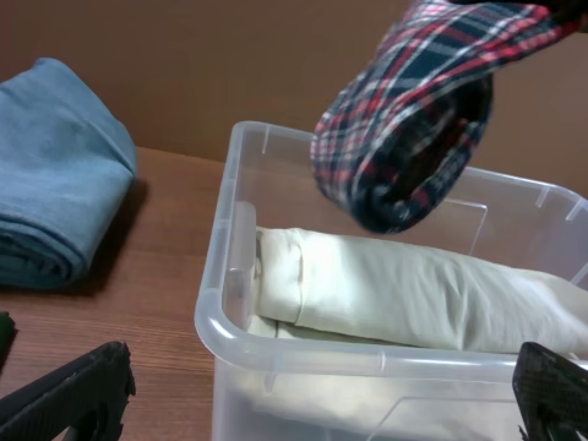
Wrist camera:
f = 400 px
Range to the spot at pixel x=134, y=39? Answer in cm. Answer in JSON.
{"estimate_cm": 51.8}
Could you estimate how far the spot at pixel x=308, y=41 is from the camera? Answer in cm. Answer in JSON.
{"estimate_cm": 52.1}
How far off is the spot at pixel x=134, y=39 from the spot at pixel x=66, y=322? Answer in cm. Answer in JSON.
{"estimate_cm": 37.5}
Which sits in front relative to the camera, the spot at pixel x=130, y=143 or the spot at pixel x=18, y=359? Answer in JSON.
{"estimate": "spot at pixel x=18, y=359"}
Camera-to-spot at pixel x=131, y=407 range? Answer in cm. Answer in JSON.
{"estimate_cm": 25.5}
